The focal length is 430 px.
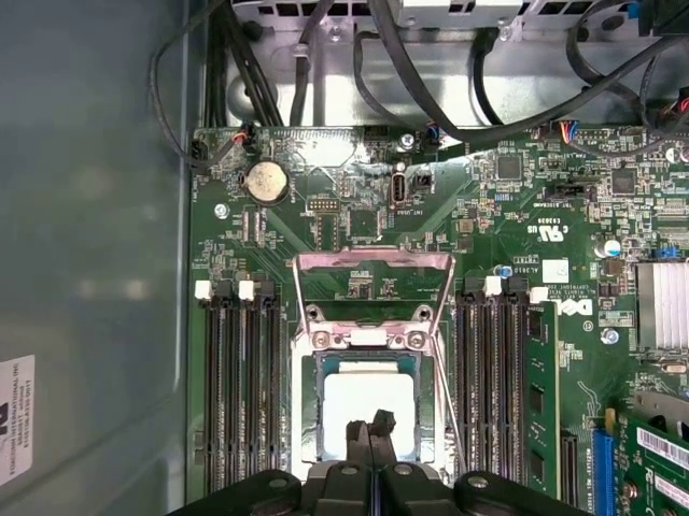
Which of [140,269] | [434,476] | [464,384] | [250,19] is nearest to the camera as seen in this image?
[434,476]

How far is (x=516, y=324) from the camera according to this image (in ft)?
0.69

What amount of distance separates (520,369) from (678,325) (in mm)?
78

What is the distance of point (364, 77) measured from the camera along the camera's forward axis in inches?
9.38

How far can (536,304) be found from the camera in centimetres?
20.0

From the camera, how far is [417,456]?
208 mm

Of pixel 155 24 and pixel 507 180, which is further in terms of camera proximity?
pixel 507 180

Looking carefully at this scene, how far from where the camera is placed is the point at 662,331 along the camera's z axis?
20.4 cm

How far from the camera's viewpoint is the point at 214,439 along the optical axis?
214 millimetres

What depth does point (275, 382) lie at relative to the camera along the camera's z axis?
216 mm

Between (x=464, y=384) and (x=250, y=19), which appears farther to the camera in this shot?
(x=250, y=19)

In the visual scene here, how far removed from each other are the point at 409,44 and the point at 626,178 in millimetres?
137

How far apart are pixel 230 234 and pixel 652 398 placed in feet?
0.68

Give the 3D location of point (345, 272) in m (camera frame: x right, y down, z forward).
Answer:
(0.001, 0.004, 0.216)

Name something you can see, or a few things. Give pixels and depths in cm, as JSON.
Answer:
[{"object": "socket", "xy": [306, 419], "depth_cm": 21.5}]

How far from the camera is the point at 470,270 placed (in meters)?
0.22

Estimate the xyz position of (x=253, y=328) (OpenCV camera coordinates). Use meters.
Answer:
(-0.045, 0.033, 0.216)

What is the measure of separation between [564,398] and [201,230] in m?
0.20
